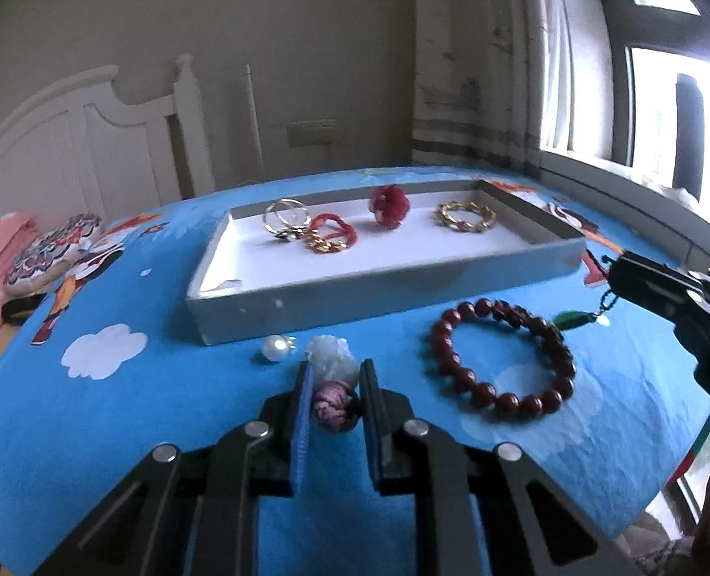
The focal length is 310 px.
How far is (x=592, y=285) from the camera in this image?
0.197 m

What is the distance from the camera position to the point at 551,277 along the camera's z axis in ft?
0.675

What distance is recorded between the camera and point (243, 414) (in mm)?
126

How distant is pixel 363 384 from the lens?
0.349 ft

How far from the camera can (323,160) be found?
954 millimetres

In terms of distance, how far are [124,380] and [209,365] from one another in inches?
2.37

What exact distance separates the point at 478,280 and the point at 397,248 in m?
0.085

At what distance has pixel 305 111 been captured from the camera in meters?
0.856

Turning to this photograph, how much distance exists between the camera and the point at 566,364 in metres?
0.126

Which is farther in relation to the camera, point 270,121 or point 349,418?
point 270,121

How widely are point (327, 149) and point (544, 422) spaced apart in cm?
99.2

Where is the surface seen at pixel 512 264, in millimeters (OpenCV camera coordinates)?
(105, -16, 185)

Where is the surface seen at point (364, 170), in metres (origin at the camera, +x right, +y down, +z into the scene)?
(0.020, -0.217, 0.537)

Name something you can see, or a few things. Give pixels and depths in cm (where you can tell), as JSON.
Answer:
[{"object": "green pendant", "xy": [572, 319], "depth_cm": 15.0}, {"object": "red bead bracelet", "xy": [502, 356]}, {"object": "pearl earring", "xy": [276, 349], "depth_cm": 15.1}]

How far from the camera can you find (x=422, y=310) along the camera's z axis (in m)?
0.185

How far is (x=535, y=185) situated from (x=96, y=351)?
2.150 ft

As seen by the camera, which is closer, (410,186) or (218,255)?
(218,255)

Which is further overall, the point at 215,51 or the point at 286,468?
the point at 215,51
